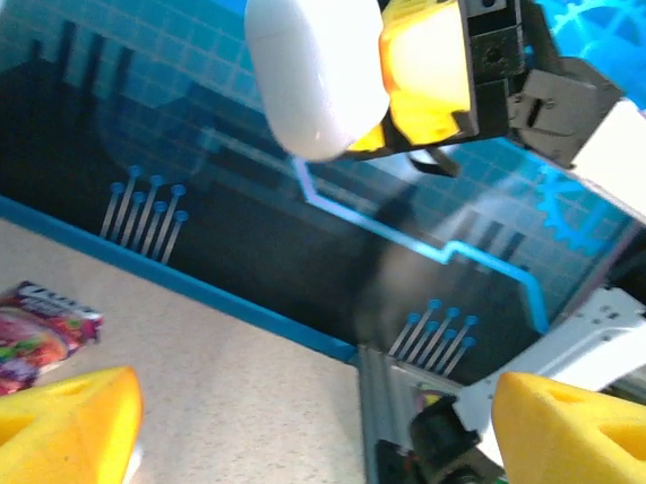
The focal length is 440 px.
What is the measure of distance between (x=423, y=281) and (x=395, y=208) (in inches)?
5.33

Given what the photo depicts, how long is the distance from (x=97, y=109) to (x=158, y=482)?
525 mm

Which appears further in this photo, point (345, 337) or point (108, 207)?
point (345, 337)

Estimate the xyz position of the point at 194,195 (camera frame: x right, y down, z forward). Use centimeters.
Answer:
(-20.6, -7.5, 69.5)

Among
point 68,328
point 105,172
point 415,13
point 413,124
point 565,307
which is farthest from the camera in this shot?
point 565,307

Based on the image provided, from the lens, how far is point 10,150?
67.9cm

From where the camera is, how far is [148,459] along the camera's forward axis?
0.424 meters

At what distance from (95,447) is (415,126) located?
0.449 feet

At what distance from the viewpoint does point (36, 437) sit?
6.3 centimetres

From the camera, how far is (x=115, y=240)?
729 millimetres

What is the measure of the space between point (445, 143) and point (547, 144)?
131 mm

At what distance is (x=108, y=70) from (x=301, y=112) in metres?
0.655

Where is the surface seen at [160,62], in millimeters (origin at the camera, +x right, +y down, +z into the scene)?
(-236, -260, 623)

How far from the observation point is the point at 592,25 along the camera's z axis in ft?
1.954

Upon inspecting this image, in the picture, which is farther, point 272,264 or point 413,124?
point 272,264

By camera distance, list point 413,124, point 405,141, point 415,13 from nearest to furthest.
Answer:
1. point 415,13
2. point 413,124
3. point 405,141

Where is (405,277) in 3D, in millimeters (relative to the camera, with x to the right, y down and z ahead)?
(136, 59, 735)

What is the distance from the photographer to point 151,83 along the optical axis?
0.634 m

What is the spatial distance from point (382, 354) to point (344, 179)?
32.1 centimetres

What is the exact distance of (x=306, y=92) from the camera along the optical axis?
0.310ft

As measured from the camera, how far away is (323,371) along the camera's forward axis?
67.0 cm

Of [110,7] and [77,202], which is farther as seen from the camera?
[77,202]

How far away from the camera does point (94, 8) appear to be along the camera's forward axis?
0.597m
